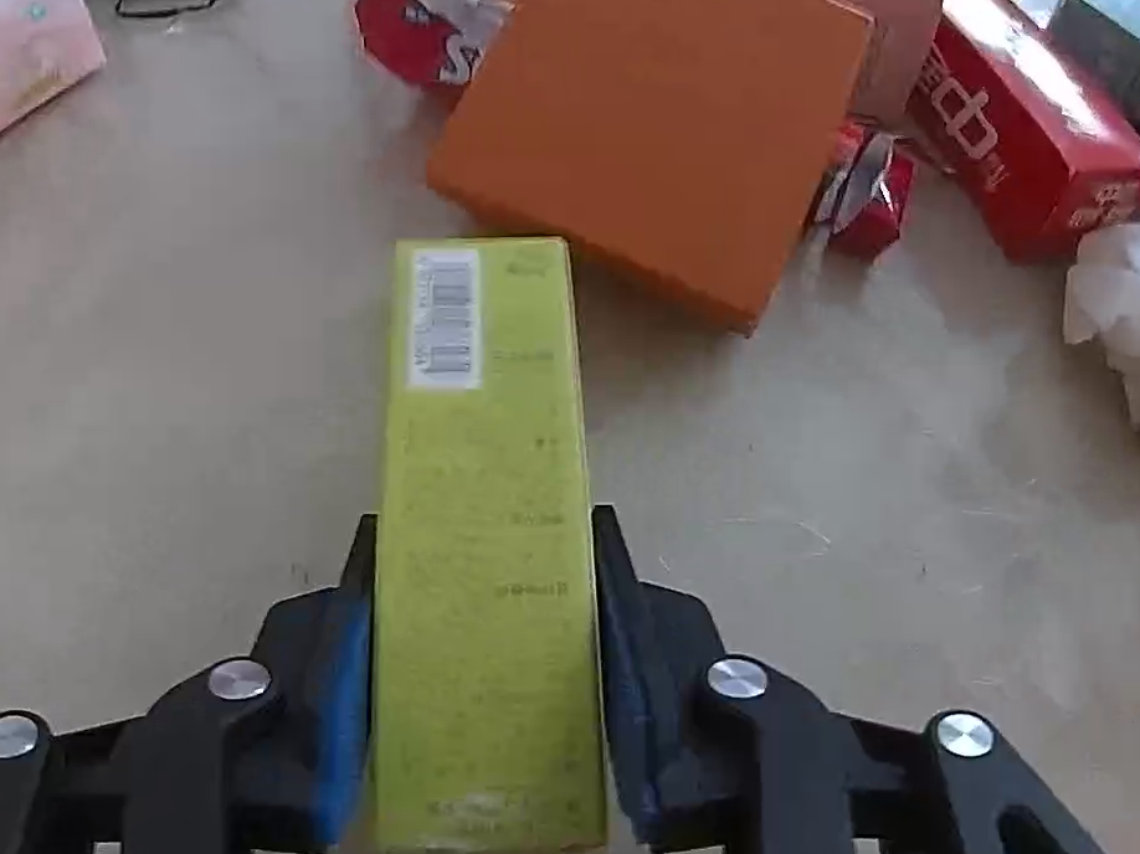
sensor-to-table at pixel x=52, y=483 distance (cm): 13.2
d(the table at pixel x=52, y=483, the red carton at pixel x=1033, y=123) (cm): 23.2
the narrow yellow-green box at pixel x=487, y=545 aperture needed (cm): 2.9
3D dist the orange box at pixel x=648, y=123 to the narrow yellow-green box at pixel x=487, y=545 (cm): 8.1
